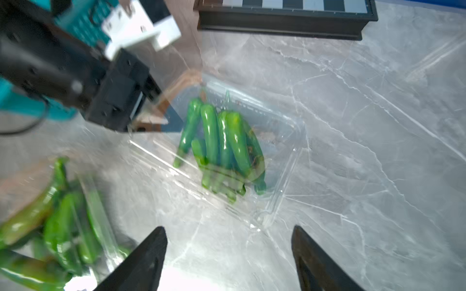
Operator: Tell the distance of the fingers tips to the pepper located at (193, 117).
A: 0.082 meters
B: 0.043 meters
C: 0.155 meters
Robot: C
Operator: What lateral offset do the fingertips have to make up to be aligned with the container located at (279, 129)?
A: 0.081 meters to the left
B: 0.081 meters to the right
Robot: B
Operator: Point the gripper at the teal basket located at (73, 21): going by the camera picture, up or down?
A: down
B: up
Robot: B
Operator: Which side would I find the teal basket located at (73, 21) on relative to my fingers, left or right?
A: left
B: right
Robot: A
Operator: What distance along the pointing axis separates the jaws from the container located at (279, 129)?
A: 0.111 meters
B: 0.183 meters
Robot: B
